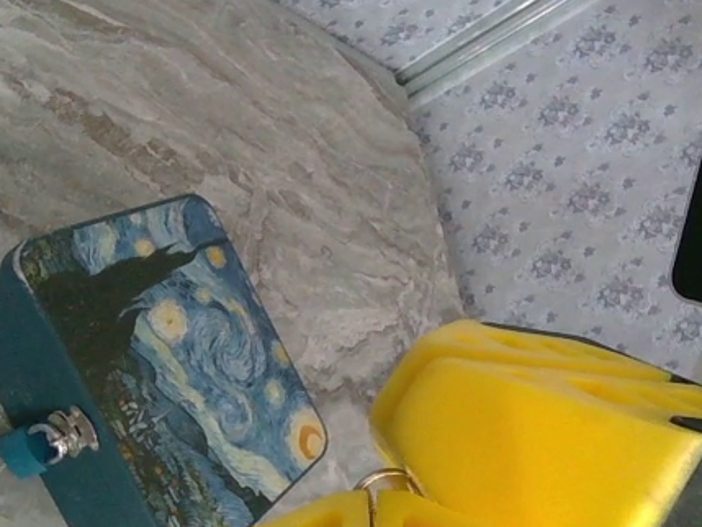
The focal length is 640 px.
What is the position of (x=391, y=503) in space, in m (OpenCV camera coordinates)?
(0.005, 0.032, 0.083)

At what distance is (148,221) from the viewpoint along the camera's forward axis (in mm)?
343

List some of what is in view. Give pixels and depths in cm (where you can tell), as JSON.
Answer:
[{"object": "small blue-tipped metal fitting", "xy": [46, 444], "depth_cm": 30.2}, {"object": "starry-night lid", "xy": [172, 354], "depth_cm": 32.5}, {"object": "thin metal ring", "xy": [388, 473]}]

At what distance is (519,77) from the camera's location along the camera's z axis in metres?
0.814

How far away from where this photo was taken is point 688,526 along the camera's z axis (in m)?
0.085

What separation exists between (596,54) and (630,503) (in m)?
0.770

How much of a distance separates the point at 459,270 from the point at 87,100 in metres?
0.522

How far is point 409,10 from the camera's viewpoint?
0.774 metres

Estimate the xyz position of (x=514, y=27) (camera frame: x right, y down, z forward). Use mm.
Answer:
(204, -294, 804)

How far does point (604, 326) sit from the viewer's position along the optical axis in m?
0.712

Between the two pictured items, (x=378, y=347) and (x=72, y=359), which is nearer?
(x=72, y=359)

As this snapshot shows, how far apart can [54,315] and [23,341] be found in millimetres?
25

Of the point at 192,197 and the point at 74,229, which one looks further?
the point at 192,197

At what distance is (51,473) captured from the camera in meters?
0.317

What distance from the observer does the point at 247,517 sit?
1.060ft

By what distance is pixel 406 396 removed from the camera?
0.304 ft

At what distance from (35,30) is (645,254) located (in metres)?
0.609

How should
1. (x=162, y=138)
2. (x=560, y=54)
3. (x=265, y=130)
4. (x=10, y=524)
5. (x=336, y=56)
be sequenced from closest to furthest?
(x=10, y=524) → (x=162, y=138) → (x=265, y=130) → (x=336, y=56) → (x=560, y=54)
